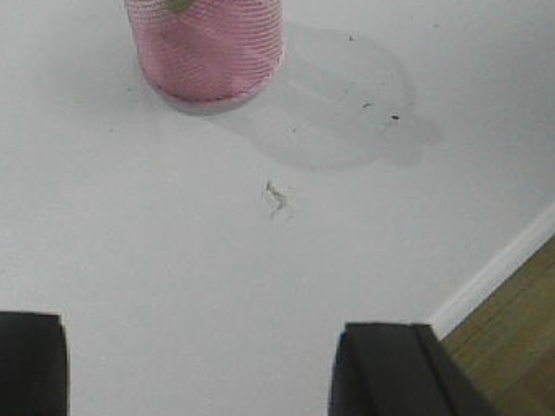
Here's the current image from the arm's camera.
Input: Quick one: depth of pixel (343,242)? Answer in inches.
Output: 15.1in
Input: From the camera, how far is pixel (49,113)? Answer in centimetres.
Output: 42.8cm
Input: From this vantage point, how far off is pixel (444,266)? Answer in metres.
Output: 0.375m
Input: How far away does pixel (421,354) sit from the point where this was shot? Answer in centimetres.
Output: 10.7cm
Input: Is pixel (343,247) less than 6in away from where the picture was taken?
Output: No
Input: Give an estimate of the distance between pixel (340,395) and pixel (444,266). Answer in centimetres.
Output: 27.1cm
